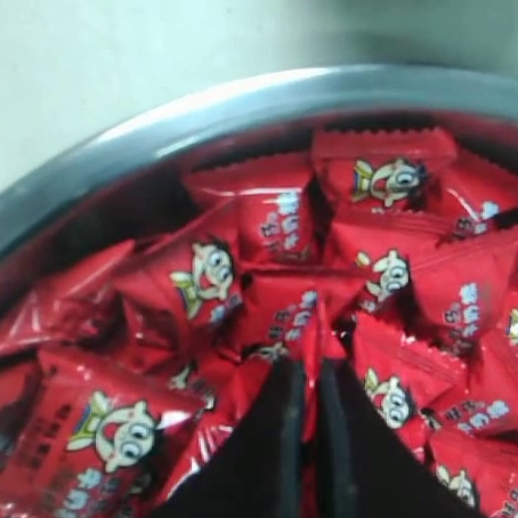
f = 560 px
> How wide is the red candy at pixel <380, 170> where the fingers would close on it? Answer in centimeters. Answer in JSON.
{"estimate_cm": 2.6}
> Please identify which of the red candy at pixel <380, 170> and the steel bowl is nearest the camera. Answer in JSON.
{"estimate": "steel bowl"}
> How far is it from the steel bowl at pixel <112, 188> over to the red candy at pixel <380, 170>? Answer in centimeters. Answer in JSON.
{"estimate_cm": 5.2}
